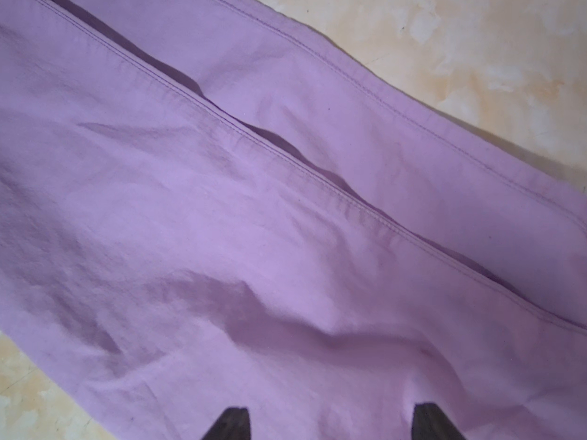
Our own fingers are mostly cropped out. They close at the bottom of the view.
Input: For alignment with the puckered lilac cloth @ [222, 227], is a rightward move of the end effector required?
Output: no
Input: Compute the up-down displacement of the puckered lilac cloth from the gripper's pointing axis in the gripper's own frame. Measure in cm.
Output: 1.9 cm up
Input: How much approach distance remains between the fingertips and the puckered lilac cloth? Measure in cm.
Output: 10.7 cm
